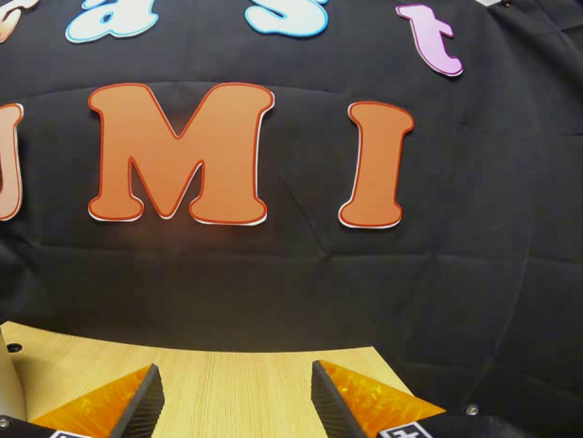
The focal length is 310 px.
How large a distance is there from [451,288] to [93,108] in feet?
3.13

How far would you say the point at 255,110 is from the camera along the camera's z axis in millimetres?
528

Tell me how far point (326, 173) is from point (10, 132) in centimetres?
67.7

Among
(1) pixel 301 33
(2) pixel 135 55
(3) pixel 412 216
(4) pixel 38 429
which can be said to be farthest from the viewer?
(3) pixel 412 216

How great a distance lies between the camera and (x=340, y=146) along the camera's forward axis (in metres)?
0.58

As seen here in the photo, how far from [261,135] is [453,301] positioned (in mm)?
680

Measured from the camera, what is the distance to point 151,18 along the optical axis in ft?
1.50

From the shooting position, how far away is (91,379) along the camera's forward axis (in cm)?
44.2

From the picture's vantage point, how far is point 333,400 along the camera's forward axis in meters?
0.10

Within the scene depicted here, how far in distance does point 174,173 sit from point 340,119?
34.1 cm

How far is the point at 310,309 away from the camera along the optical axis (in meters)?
0.66

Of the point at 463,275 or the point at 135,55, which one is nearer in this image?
the point at 135,55

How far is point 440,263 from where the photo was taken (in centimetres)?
68.9

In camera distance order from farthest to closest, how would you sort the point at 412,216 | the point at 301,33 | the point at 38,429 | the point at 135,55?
the point at 412,216, the point at 301,33, the point at 135,55, the point at 38,429

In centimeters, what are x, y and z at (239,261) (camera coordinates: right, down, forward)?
(-10.2, 9.6, 59.3)

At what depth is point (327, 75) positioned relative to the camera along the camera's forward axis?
0.55m

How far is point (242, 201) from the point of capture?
55.9 cm

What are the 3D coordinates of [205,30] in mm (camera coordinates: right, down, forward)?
(-146, -438, 488)

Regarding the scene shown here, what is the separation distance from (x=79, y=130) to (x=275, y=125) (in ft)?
1.27

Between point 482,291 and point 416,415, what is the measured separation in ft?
2.69

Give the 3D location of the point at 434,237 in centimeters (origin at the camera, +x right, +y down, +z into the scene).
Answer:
(34.8, 4.4, 67.2)

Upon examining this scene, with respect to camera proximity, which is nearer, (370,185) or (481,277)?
(370,185)

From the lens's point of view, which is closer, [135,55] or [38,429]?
[38,429]
